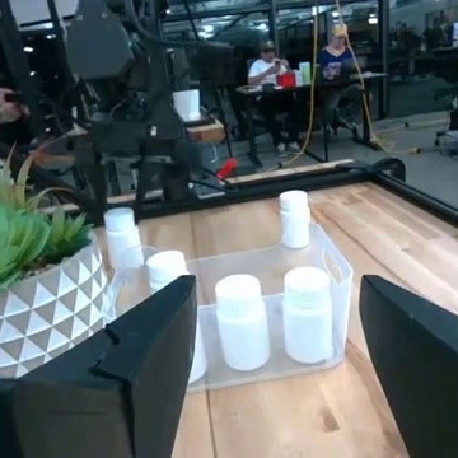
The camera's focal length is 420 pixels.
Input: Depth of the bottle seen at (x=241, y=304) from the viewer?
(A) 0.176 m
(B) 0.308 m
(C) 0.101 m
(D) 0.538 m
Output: (B) 0.308 m
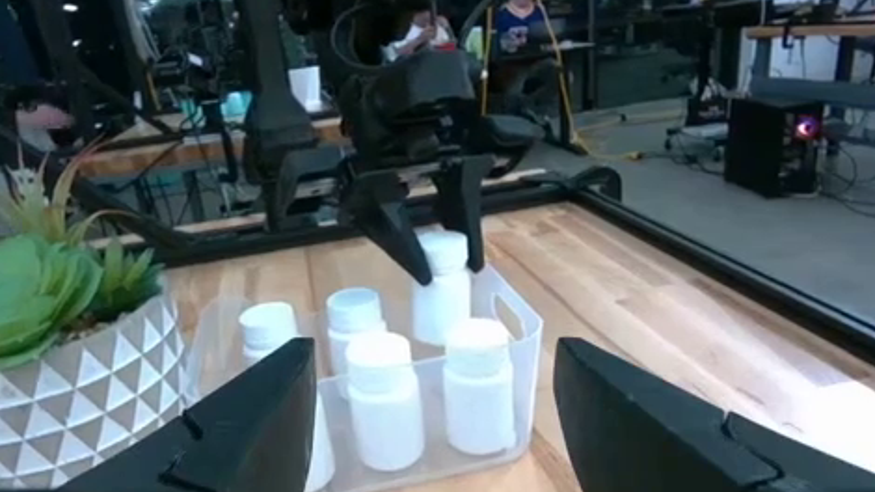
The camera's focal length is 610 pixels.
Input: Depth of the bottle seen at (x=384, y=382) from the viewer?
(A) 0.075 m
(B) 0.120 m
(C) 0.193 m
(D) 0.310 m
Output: (D) 0.310 m
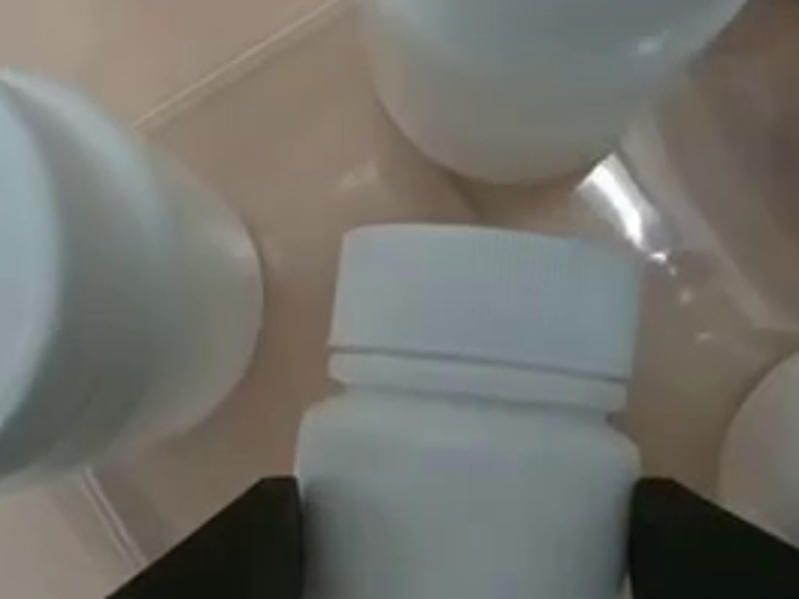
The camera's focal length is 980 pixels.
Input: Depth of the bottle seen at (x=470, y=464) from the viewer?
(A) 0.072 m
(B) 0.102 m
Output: (B) 0.102 m
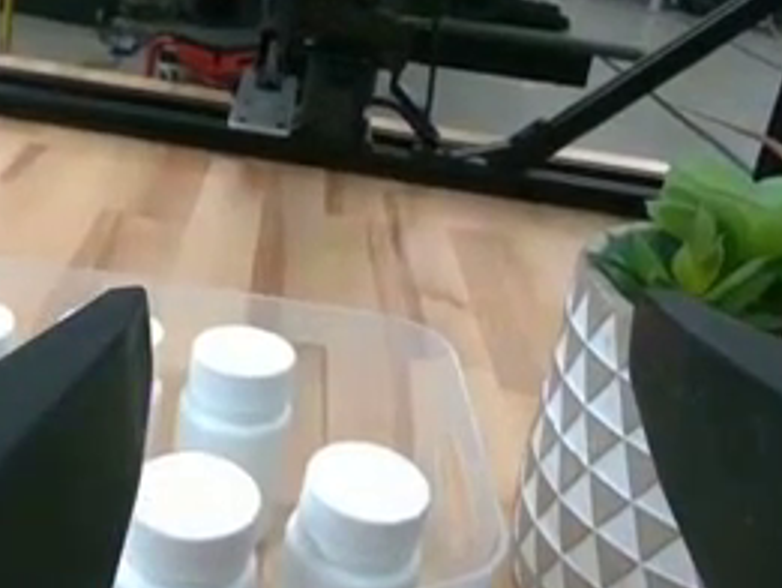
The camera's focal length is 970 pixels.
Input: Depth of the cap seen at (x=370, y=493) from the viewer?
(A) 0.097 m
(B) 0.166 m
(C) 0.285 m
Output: (C) 0.285 m
